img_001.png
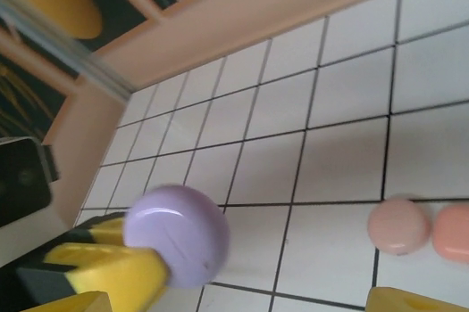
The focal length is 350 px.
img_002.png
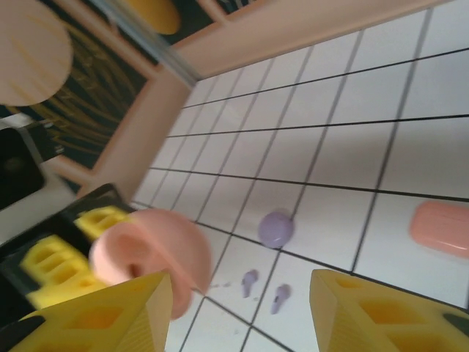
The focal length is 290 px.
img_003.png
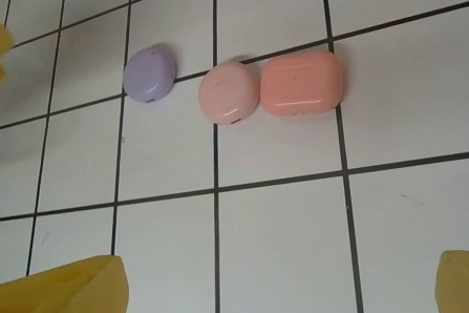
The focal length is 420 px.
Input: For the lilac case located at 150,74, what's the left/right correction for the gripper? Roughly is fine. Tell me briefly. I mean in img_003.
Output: 108 millimeters to the left, approximately.
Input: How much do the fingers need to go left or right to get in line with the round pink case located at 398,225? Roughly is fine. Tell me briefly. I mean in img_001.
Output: Probably 139 millimeters to the right.
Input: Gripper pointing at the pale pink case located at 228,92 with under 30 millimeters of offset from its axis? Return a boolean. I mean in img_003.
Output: false
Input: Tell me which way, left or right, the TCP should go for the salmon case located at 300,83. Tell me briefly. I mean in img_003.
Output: My answer: right.
